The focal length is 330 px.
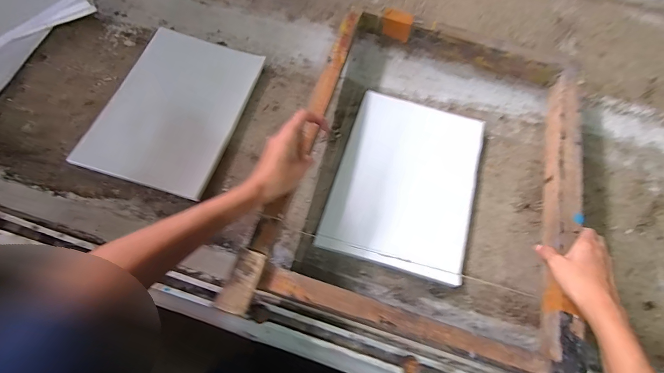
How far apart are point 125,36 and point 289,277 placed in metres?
0.53

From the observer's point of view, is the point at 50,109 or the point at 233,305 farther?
the point at 50,109

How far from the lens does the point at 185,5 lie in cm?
61.9

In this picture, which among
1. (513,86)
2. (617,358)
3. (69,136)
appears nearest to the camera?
(617,358)

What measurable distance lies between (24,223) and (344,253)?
1.403ft

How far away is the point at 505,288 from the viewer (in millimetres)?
467

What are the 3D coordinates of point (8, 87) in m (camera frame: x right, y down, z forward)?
(-0.517, -0.159, 0.530)

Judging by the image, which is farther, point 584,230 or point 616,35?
point 616,35

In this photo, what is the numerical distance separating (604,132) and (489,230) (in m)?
0.28

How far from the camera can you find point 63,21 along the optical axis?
21.98 inches

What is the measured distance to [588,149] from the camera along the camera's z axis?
1.825 ft

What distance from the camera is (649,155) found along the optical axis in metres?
0.55

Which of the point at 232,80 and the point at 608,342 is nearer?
the point at 608,342

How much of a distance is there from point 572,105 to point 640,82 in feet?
0.71

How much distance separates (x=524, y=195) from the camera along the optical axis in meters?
0.52

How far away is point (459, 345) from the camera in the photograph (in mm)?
365

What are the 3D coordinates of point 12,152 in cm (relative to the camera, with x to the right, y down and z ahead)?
(-47.8, -5.1, 49.6)

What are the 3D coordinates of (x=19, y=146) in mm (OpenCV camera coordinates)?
(-472, -60, 501)

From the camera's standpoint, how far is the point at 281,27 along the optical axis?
2.015ft

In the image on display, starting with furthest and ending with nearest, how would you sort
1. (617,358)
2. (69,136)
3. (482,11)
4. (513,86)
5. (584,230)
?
(482,11), (513,86), (69,136), (584,230), (617,358)

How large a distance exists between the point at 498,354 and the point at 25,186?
2.196 feet

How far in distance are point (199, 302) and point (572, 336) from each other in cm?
44.8

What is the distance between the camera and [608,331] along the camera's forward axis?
0.33 m
